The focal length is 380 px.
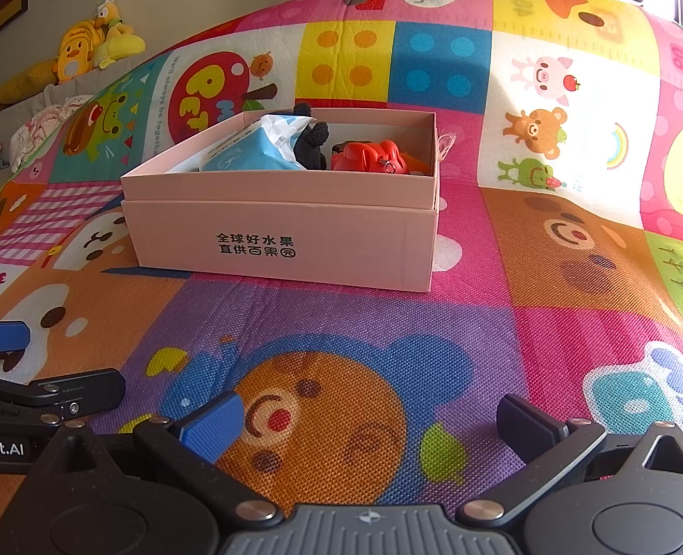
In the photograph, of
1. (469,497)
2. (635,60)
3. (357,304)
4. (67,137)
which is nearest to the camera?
(469,497)

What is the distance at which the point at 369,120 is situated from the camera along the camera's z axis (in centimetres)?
34.4

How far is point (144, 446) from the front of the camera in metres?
0.071

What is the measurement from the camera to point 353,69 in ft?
1.190

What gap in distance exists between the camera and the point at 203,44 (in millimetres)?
406

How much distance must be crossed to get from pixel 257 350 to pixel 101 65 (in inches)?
53.83

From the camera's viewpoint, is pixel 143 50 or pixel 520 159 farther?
pixel 143 50

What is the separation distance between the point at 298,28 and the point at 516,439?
439 mm

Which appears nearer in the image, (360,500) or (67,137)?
(360,500)

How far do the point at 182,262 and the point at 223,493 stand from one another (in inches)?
8.19

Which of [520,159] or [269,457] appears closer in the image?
[269,457]

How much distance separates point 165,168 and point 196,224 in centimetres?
7.4

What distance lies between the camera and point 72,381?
0.441 feet

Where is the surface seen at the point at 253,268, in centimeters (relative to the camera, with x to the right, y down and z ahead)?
(-5.3, -0.6, 23.0)

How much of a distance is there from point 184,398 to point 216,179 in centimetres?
11.7

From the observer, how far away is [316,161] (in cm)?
30.8

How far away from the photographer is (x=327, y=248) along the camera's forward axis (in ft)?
0.679

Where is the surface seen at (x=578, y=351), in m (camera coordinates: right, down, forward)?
(0.120, 0.036, 0.167)

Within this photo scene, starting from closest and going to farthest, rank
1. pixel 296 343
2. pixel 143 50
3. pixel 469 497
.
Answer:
pixel 469 497 < pixel 296 343 < pixel 143 50

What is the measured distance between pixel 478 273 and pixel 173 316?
0.184 m

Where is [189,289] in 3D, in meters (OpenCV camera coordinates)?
(-0.096, 0.006, 0.230)

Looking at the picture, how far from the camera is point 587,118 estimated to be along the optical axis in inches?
12.68

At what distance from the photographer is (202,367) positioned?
0.176 m
